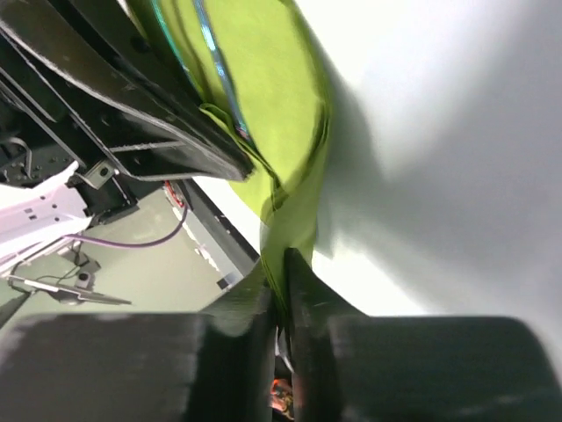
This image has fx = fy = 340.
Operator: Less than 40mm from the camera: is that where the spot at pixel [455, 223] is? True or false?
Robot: False.
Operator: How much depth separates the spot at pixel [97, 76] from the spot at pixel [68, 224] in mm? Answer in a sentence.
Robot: From the viewpoint, the spot at pixel [68, 224] is farther than the spot at pixel [97, 76] by approximately 315mm.
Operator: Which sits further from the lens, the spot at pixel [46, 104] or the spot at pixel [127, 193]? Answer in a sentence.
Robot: Out of the spot at pixel [127, 193] and the spot at pixel [46, 104], the one further from the camera is the spot at pixel [127, 193].
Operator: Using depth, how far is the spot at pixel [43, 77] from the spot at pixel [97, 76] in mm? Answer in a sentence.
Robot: The spot at pixel [43, 77] and the spot at pixel [97, 76] sit about 27mm from each other.
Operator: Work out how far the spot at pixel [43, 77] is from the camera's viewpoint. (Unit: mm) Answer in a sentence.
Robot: The camera is separated from the spot at pixel [43, 77] by 159mm.
